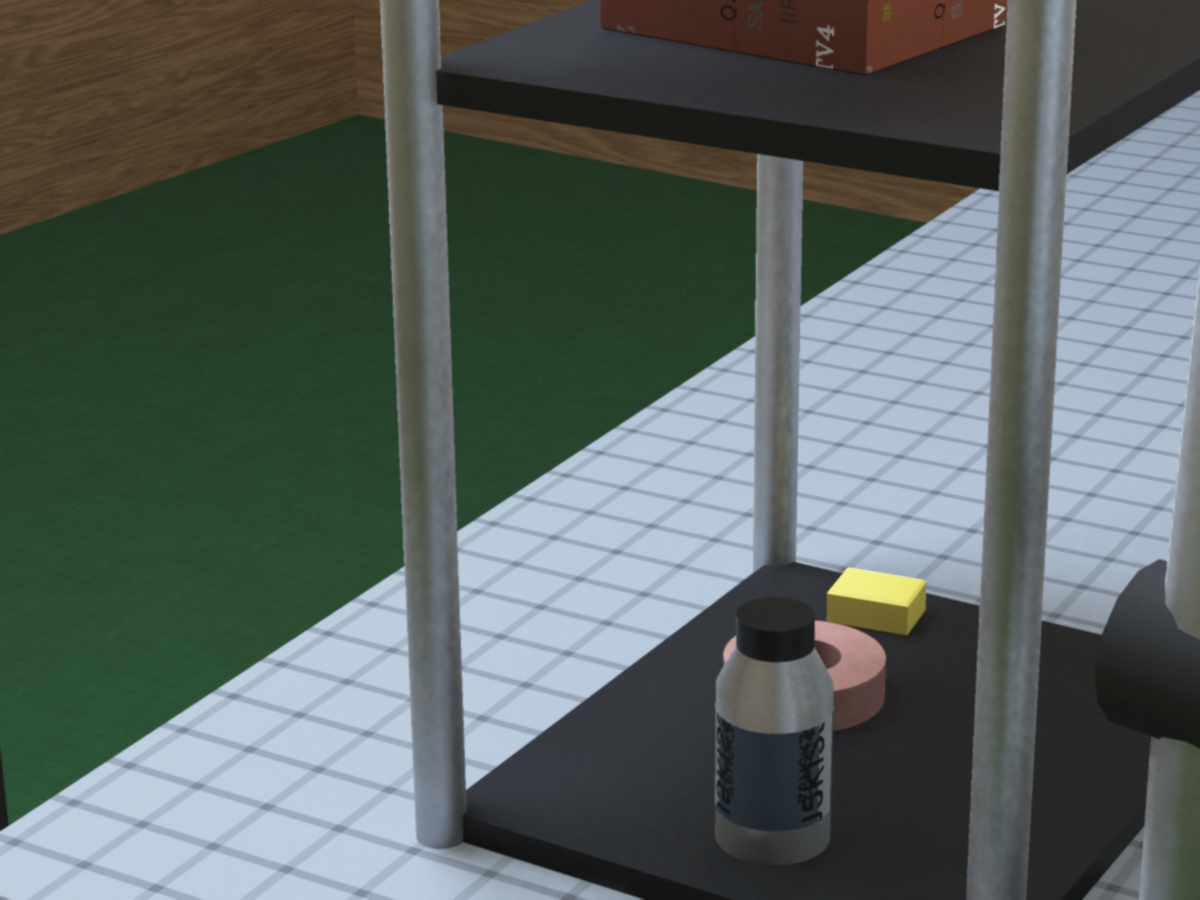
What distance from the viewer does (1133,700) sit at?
813mm

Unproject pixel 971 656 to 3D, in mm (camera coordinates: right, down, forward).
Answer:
(166, 92, 1205)

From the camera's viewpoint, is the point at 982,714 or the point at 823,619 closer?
the point at 982,714

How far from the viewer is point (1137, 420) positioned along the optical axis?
1499 millimetres

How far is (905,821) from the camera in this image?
1071 millimetres

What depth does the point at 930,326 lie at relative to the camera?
1646 mm

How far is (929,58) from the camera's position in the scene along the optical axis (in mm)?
972

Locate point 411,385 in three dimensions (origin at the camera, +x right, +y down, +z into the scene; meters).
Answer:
(-0.070, -0.024, 1.006)

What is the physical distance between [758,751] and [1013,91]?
0.986ft

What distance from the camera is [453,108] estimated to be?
5.556 meters

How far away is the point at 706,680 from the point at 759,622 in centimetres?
17.1

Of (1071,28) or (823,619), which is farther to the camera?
(823,619)

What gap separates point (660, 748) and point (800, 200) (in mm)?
269

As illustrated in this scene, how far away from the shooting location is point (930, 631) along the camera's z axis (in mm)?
1229

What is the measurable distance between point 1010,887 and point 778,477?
1.216 feet

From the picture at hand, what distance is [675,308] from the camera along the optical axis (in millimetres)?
4542

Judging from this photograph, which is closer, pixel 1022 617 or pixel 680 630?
pixel 1022 617
